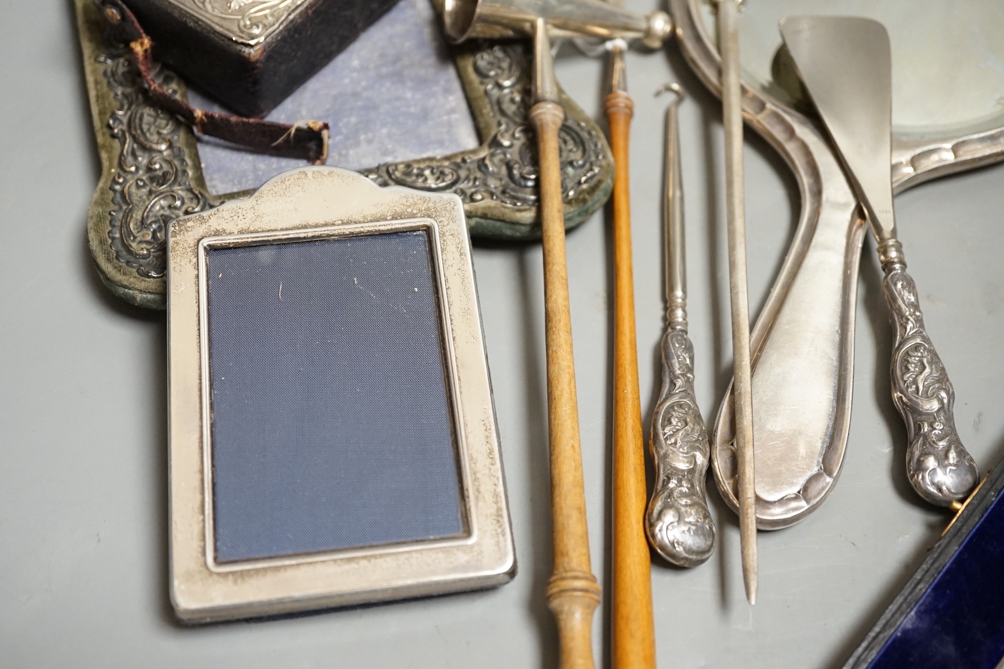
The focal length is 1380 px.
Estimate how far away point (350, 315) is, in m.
0.482
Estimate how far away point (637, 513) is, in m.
0.461
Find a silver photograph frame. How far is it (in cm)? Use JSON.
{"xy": [465, 387], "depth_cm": 46.6}
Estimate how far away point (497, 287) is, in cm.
52.4
